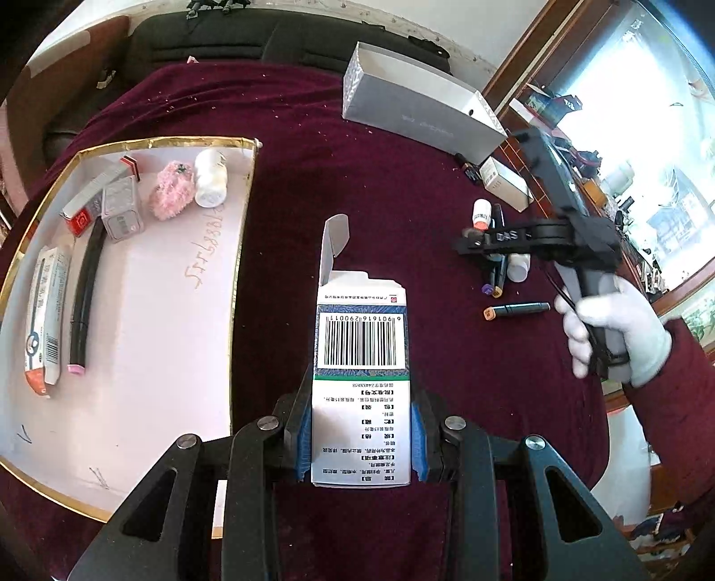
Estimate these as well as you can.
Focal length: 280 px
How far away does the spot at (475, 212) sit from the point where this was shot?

35.0 centimeters

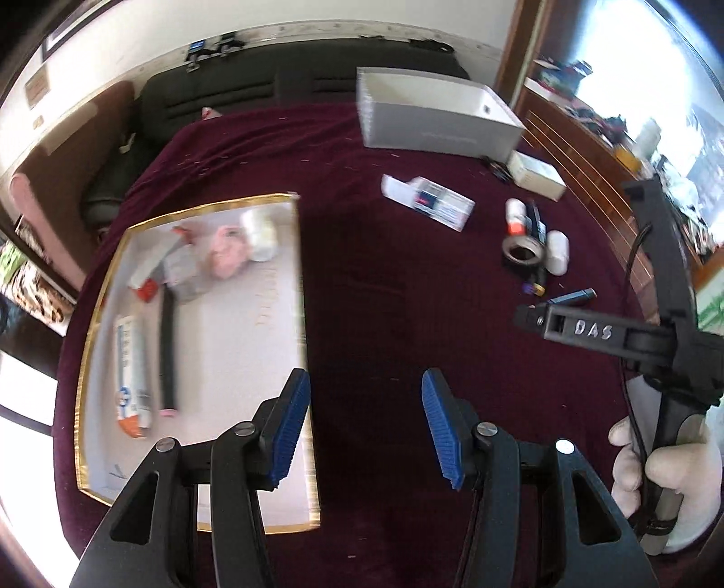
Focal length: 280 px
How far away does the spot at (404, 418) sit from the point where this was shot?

21.4 centimeters

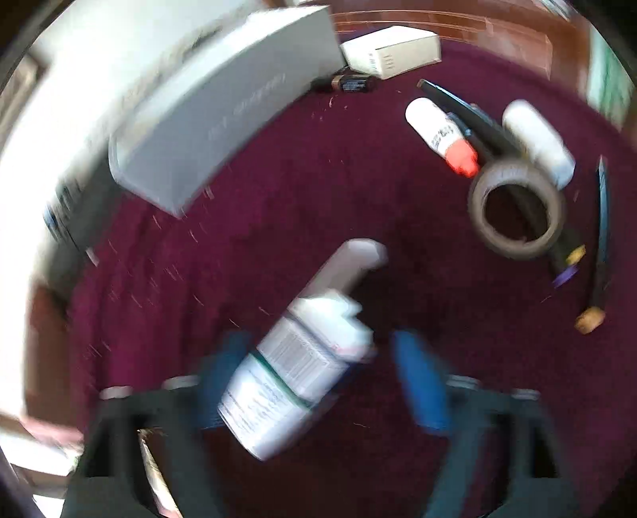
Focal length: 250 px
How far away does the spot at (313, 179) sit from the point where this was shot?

18.1 centimeters

